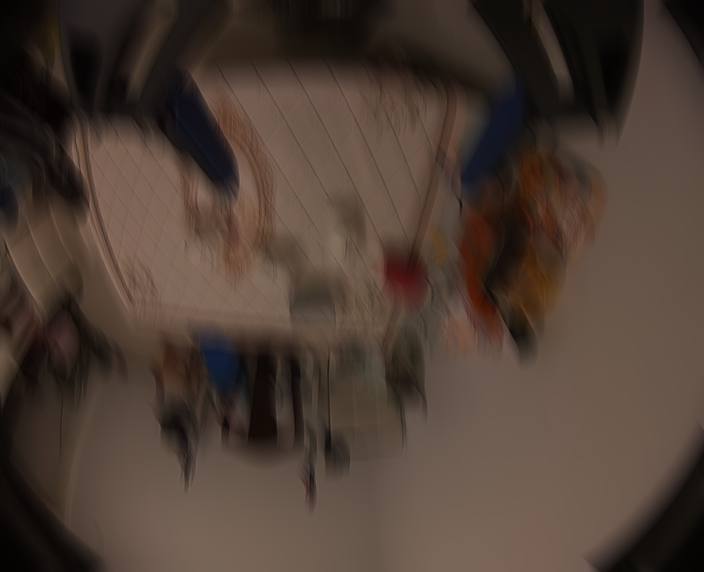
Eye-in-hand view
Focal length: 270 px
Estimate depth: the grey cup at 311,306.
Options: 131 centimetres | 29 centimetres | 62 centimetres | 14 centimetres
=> 62 centimetres
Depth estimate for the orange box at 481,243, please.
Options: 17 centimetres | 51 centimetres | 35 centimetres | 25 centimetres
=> 51 centimetres
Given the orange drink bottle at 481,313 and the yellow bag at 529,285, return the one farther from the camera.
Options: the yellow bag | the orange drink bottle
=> the orange drink bottle
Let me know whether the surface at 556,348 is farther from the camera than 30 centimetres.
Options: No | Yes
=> Yes
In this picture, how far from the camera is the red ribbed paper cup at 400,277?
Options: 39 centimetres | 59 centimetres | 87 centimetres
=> 59 centimetres
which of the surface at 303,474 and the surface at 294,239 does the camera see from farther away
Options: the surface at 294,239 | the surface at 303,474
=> the surface at 303,474
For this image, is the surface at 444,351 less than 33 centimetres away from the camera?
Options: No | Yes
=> No
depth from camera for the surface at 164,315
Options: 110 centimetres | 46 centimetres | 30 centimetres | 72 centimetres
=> 72 centimetres
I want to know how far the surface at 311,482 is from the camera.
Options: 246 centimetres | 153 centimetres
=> 153 centimetres
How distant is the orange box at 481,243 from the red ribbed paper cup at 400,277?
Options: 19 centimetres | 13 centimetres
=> 19 centimetres
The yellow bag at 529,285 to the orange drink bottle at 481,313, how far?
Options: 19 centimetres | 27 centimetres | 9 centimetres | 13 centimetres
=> 13 centimetres
